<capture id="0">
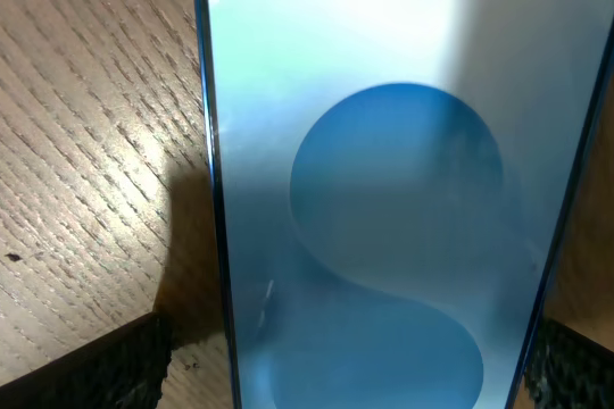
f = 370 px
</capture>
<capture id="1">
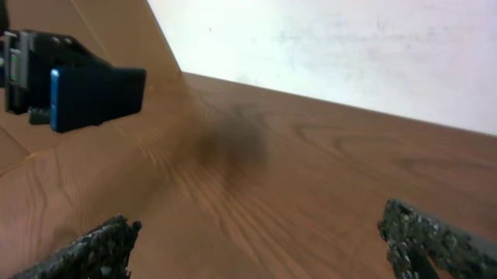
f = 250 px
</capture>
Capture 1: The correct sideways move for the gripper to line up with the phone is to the left.
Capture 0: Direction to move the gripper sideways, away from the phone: left.
